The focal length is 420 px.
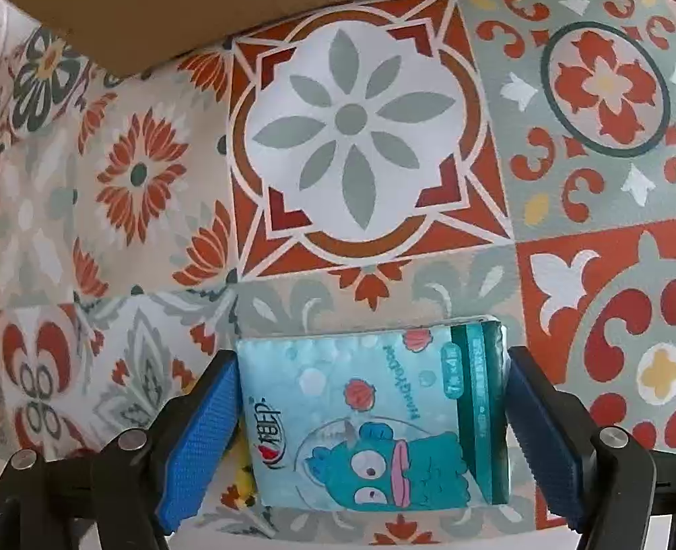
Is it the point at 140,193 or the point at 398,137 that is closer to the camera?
the point at 398,137

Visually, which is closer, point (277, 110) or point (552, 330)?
point (552, 330)

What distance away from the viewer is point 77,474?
2.78 inches

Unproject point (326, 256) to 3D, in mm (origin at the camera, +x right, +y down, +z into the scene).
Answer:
(-4, -6, 135)

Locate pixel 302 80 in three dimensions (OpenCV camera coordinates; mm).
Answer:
(-14, -70, 140)

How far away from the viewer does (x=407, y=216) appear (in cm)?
12.9

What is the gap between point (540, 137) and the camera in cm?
11.8

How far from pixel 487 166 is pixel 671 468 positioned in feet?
0.334

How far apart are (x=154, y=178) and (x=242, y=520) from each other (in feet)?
0.464

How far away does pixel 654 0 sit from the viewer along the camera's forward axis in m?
0.103

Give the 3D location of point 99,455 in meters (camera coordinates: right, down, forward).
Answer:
(-0.051, 0.039, 0.072)

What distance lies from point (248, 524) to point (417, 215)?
0.438 feet

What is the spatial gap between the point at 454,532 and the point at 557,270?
3.77 inches

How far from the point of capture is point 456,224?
0.124 meters

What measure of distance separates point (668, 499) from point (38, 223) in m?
0.269

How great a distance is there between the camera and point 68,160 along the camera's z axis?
174 mm

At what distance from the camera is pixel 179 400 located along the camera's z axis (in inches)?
3.74

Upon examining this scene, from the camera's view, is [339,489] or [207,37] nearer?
[339,489]

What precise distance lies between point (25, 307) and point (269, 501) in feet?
0.570

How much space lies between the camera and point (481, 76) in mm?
123

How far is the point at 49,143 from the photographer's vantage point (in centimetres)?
18.0
